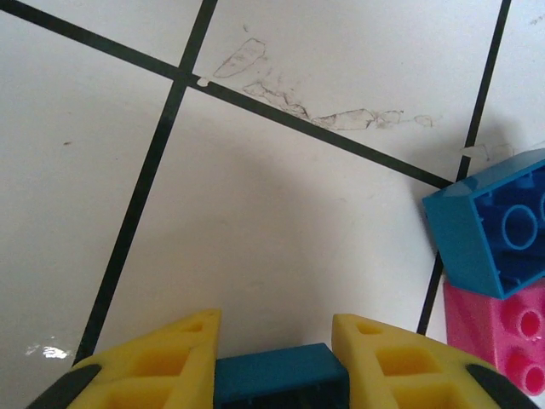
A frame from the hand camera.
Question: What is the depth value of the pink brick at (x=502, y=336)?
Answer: Seen from the camera, the pink brick at (x=502, y=336) lies at a depth of 99 mm.

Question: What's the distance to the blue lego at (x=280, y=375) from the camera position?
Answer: The z-distance from the camera to the blue lego at (x=280, y=375) is 81 mm.

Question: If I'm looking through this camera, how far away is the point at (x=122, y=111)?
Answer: From the lens, the point at (x=122, y=111) is about 91 mm away.

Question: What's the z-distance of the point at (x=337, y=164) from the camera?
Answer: The point at (x=337, y=164) has a depth from the camera of 107 mm.

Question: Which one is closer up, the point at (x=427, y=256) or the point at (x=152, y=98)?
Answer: Looking at the point at (x=427, y=256) and the point at (x=152, y=98), the camera sits closer to the point at (x=152, y=98).

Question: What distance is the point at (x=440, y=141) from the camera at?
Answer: Measured from the camera, the point at (x=440, y=141) is 117 mm away.

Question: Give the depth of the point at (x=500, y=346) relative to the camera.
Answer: Looking through the camera, the point at (x=500, y=346) is about 99 mm away.

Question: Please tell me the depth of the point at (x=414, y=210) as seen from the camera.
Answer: In camera coordinates, the point at (x=414, y=210) has a depth of 114 mm.

